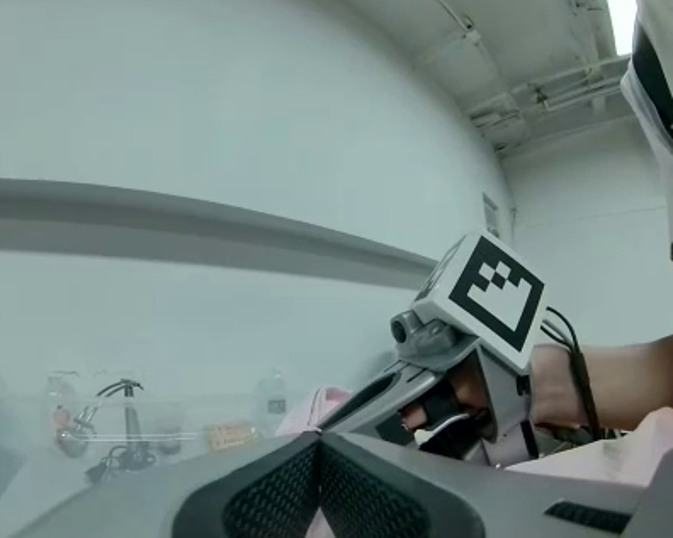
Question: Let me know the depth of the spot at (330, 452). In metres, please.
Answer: Somewhere near 0.08 metres.

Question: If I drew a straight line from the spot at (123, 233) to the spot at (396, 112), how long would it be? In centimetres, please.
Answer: Just about 142 centimetres.

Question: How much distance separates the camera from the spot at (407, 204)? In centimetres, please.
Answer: It's 126 centimetres away.

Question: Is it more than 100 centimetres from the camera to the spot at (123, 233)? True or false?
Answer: False

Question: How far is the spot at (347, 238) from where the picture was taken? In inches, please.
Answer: I'd estimate 42 inches.

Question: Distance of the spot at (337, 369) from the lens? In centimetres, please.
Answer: It's about 106 centimetres away.

